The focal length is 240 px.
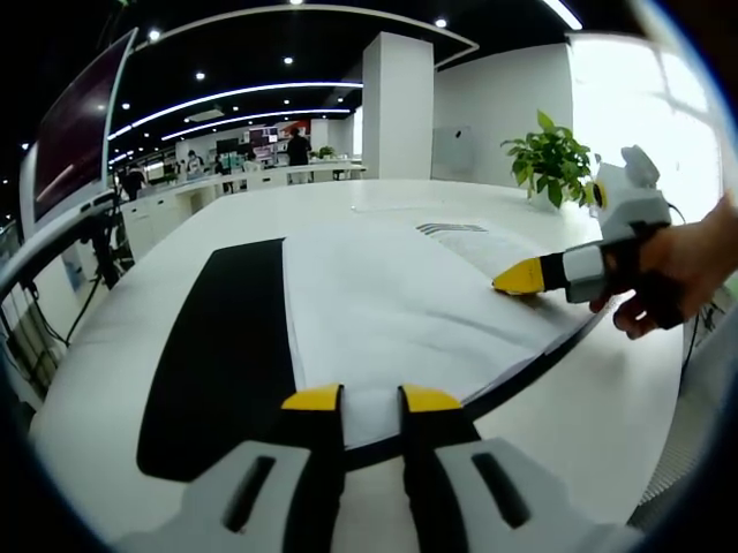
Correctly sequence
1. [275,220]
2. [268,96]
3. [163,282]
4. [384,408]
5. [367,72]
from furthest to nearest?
[268,96] > [367,72] > [275,220] > [163,282] > [384,408]

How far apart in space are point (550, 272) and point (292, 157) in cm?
459.9

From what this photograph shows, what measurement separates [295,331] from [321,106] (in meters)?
7.117

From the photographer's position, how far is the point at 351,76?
376.6 centimetres

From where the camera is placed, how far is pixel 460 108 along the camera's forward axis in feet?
9.006

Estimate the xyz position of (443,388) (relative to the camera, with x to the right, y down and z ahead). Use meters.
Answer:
(0.039, 0.062, 0.119)

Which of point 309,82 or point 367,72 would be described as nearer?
point 367,72

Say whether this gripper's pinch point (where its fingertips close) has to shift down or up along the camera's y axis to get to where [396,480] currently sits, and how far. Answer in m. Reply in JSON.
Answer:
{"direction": "down", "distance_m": 0.032}

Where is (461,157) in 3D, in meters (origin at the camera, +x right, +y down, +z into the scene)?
(1.256, -1.664, 2.927)

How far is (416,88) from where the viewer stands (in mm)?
2240

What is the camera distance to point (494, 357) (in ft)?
0.438

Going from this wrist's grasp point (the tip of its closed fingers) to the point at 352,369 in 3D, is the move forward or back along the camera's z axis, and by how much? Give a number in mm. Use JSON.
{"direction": "forward", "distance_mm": 19}

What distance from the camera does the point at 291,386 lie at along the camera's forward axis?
12.3cm

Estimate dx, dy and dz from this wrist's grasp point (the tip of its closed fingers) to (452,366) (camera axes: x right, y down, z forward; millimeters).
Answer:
(45, -5, 17)

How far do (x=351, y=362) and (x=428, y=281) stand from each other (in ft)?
0.360

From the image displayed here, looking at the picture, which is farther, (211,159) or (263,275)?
(211,159)

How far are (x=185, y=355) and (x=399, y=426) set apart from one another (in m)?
0.155

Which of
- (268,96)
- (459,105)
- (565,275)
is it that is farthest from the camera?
(268,96)

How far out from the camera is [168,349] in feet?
0.439

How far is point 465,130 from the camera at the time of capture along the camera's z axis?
269.0 centimetres

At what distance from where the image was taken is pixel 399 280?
221mm

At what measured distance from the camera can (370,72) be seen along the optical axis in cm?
225.4

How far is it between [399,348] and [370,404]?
44 millimetres

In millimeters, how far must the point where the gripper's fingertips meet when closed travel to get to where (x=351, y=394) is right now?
16

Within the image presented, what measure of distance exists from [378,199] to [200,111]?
21.170ft

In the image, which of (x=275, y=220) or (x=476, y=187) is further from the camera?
(x=476, y=187)

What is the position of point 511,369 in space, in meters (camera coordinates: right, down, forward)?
(0.086, 0.057, 0.124)
